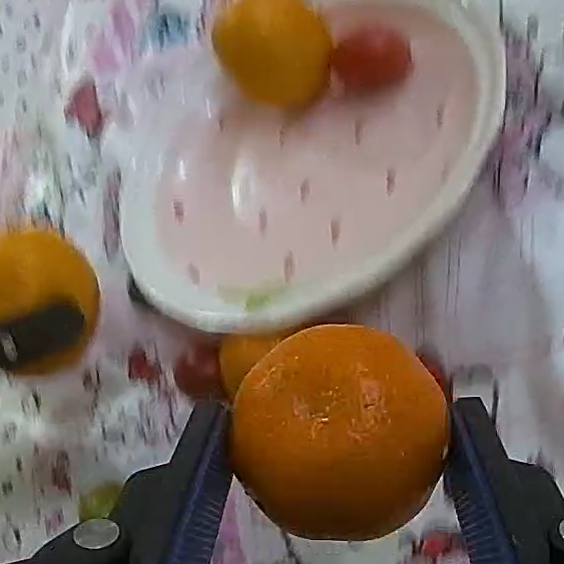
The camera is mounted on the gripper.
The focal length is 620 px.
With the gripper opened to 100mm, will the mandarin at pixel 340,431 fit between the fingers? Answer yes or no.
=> yes
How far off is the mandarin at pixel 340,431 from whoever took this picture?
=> 101mm
